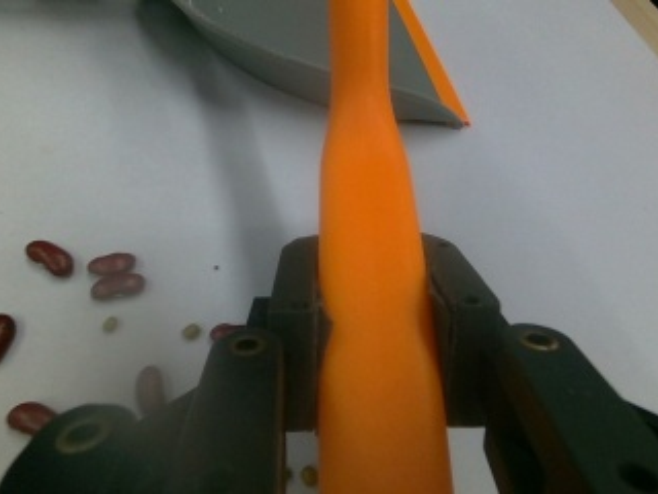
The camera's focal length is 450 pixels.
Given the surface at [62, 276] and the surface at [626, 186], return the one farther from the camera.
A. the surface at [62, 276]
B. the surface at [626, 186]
B

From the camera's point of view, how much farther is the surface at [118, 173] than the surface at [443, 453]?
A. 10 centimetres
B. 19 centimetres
A

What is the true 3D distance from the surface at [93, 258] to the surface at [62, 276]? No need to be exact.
1 centimetre.

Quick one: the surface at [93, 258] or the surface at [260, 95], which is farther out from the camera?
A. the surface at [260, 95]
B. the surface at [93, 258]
A

